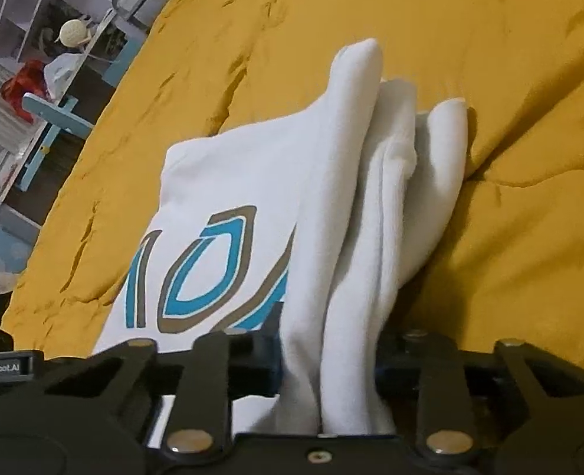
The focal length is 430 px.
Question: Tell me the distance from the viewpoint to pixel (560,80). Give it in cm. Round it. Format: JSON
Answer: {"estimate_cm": 12}

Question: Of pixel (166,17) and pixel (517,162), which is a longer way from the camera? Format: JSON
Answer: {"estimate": "pixel (166,17)"}

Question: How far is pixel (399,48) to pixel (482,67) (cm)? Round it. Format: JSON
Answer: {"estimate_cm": 6}

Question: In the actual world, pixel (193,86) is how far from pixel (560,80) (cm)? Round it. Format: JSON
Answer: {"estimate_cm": 46}

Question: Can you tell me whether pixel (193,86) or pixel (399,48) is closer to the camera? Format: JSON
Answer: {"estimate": "pixel (399,48)"}

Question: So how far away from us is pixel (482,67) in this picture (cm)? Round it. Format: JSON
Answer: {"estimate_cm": 15}

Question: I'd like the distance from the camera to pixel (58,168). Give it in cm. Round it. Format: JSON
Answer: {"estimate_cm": 232}

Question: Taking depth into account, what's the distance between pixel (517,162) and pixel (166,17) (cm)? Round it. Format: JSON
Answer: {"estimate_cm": 125}

